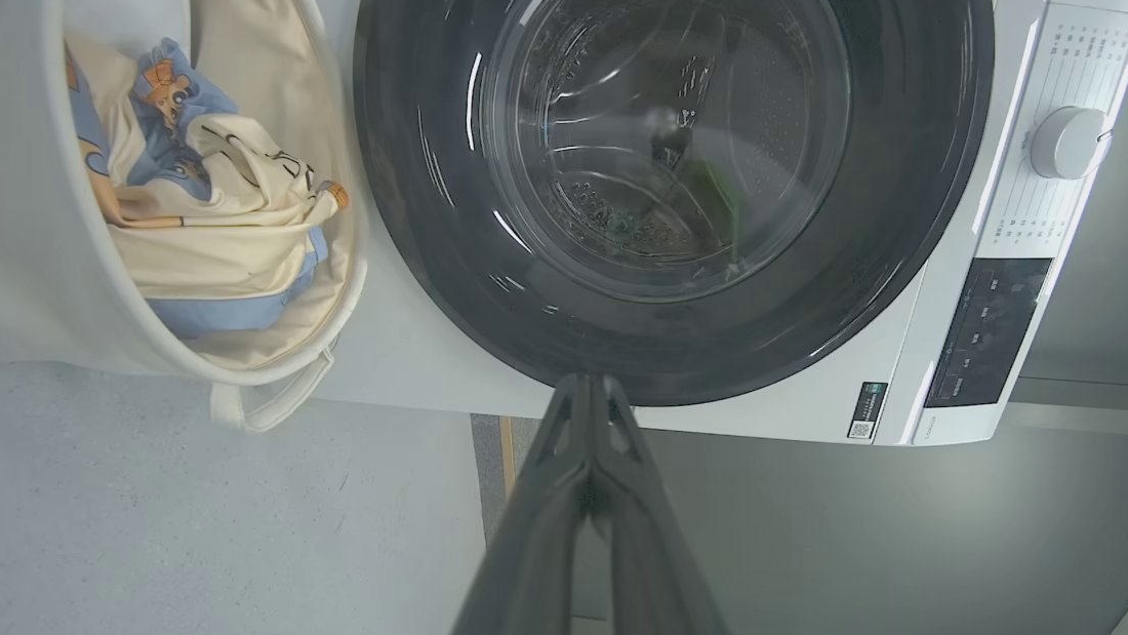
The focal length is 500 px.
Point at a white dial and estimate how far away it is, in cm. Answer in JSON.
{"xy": [1068, 141], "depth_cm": 38.5}
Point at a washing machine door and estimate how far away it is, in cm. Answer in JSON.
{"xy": [668, 170], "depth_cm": 46.8}
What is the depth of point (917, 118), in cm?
38.8
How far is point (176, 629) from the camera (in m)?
0.51
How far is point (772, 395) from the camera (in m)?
0.52
